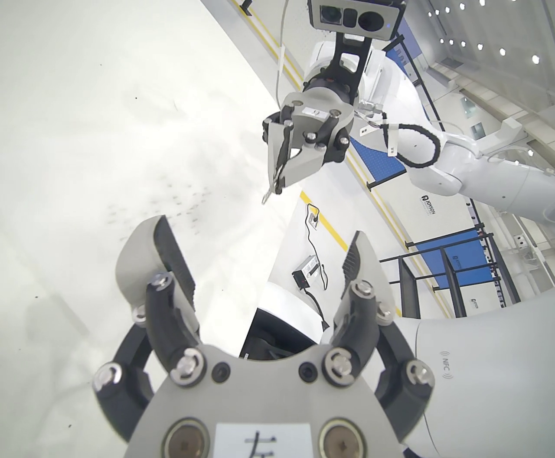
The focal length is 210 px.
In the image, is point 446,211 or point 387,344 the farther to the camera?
point 446,211

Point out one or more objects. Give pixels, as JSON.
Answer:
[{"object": "small key", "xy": [266, 198]}]

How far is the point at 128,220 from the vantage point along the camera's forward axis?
230 millimetres

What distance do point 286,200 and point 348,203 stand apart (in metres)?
2.388

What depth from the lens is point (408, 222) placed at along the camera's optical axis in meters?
3.536

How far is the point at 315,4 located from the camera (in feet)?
0.452

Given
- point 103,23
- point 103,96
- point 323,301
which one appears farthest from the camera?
point 323,301

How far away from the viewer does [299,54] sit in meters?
2.562

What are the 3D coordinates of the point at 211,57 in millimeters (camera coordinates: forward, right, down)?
(437, -128, -376)

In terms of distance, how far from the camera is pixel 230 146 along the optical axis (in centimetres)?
39.4

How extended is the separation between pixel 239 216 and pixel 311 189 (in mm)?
1774

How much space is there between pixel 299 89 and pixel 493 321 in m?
3.266

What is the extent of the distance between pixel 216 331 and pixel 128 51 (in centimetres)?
43.0

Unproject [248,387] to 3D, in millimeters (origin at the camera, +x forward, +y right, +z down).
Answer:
(53, -6, 42)

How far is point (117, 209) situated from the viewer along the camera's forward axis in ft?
0.738

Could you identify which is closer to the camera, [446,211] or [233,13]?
[233,13]

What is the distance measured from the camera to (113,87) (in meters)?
0.262

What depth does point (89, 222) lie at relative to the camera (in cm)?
20.3
